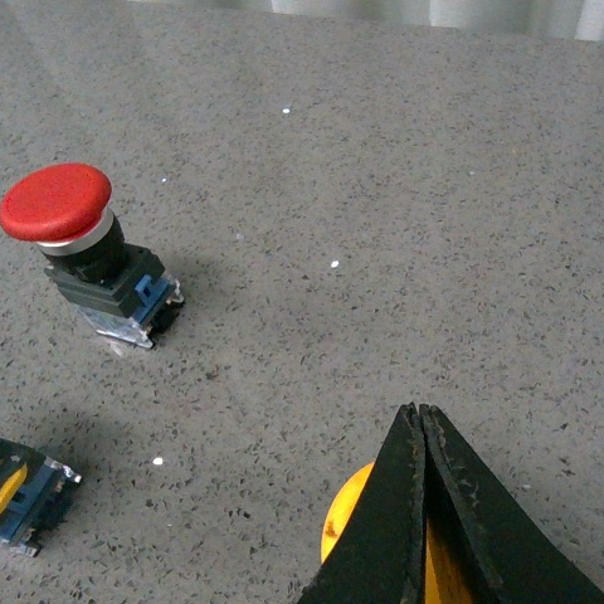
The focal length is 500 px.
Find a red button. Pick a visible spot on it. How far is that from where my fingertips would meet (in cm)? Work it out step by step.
Where the fingertips would meet: at (399, 420), depth ~ 10.0 cm
Red button: at (59, 201), depth ~ 17.3 cm
Forward = object depth - fingertip depth = 17.3 - 10.0 = 7.3 cm
Right of the fingertips ~ -11.2 cm
Down from the fingertips ~ -5.9 cm
Distance = sqrt(forward**2 + right**2 + down**2) = sqrt(7.3**2 + (-11.2)**2 + (-5.9)**2) = 14.6 cm
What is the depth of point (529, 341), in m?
0.217
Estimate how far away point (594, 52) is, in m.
0.359
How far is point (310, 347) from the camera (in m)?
0.222
